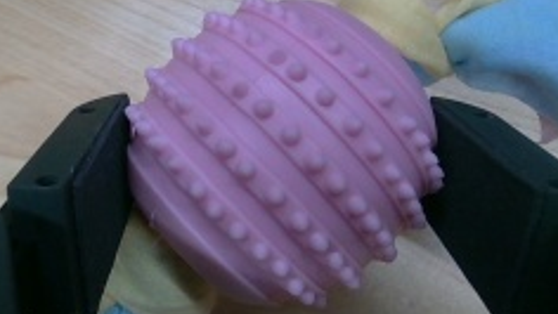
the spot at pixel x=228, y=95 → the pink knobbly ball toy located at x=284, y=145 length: 12 mm
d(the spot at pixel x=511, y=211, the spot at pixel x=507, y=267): 9 mm
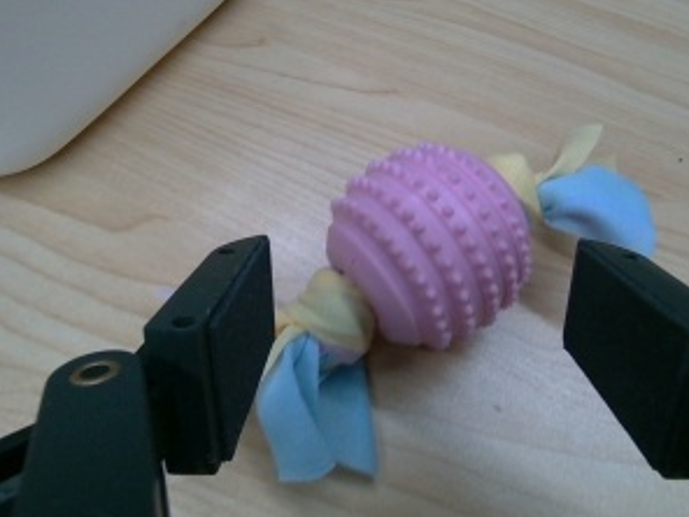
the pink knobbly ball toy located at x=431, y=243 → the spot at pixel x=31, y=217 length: 145 mm
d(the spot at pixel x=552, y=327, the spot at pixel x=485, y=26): 150 mm
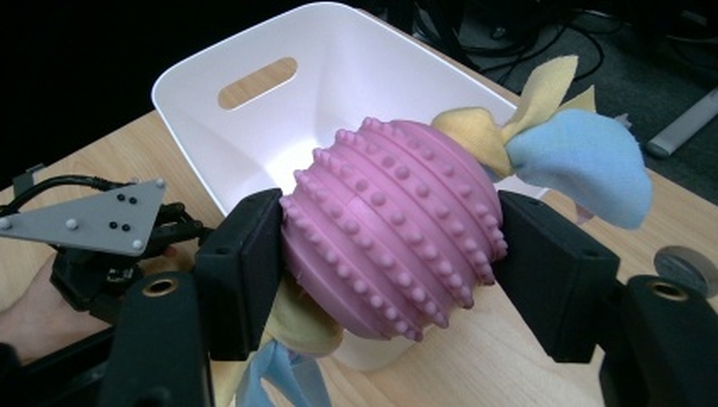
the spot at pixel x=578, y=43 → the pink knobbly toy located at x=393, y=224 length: 1797 mm
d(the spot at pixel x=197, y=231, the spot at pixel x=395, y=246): 273 mm
